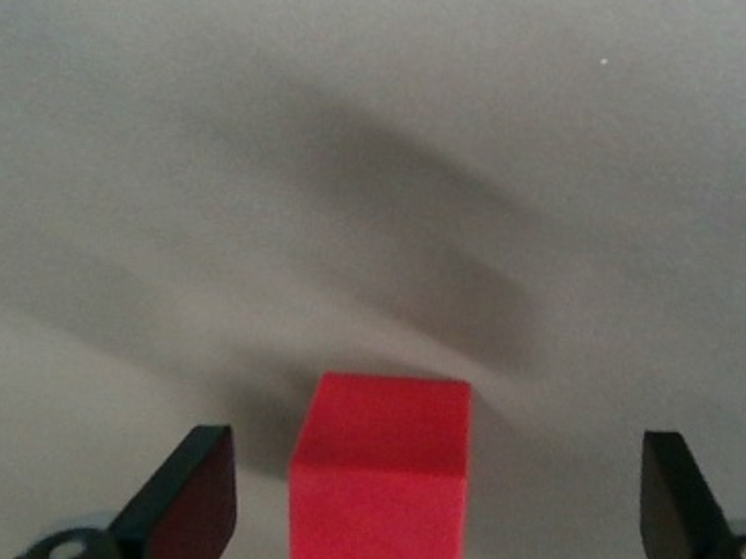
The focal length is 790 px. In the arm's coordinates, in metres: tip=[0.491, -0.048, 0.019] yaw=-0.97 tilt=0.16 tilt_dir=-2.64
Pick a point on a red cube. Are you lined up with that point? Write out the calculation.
Red cube: at (378, 519)
Spot straight below the gripper: (437, 489)
Offset right in the picture ≈ -0.011 m
Offset up in the picture ≈ 0.004 m
Picture right, in the arm's axes = (cos(yaw), sin(yaw)) = (cos(-0.97), sin(-0.97)) = (0.565, -0.825)
Picture up, in the arm's axes = (-sin(yaw), cos(yaw)) = (0.825, 0.565)
Move = offset right * picture right + offset up * picture up = -0.011 * (0.565, -0.825) + 0.004 * (0.825, 0.565) = (-0.003, 0.011) m
Goal = tip + move = (0.491, -0.048) + (-0.003, 0.011) = (0.488, -0.037) m
Length of the move = sqrt((-0.003)^2 + 0.011^2) = 0.011 m
Lined up (within 0.02 m)? 0.011 < 0.02, so yes
